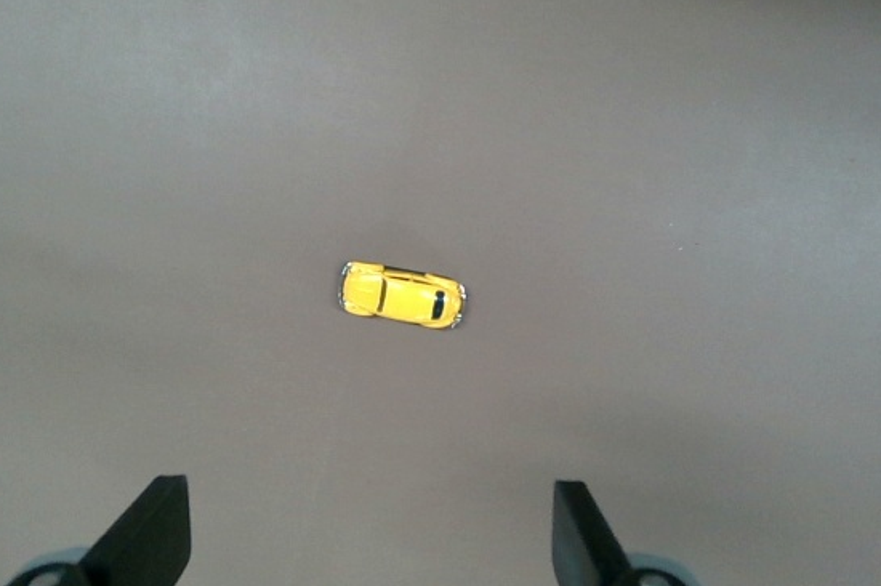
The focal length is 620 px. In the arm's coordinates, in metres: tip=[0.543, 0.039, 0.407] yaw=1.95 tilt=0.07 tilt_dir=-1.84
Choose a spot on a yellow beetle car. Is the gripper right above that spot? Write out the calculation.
Yellow beetle car: pixel (422, 298)
Going straight down, the gripper lands at: (426, 305)
Offset right in the image: about -0.004 m
Offset up in the image: about 0.006 m
Image right, in the arm's axes = (cos(yaw), sin(yaw)) = (cos(1.95), sin(1.95)) = (-0.370, 0.929)
Image up, in the arm's axes = (-sin(yaw), cos(yaw)) = (-0.929, -0.370)
Move = offset right * image right + offset up * image up = -0.004 * (-0.370, 0.929) + 0.006 * (-0.929, -0.370) = (-0.004, -0.006) m
New position = tip + move = (0.543, 0.039) + (-0.004, -0.006) = (0.539, 0.033) m
Distance to move = sqrt((-0.004)^2 + (-0.006)^2) = 0.007 m
Lined up (within 0.02 m)? 0.007 < 0.02, so yes
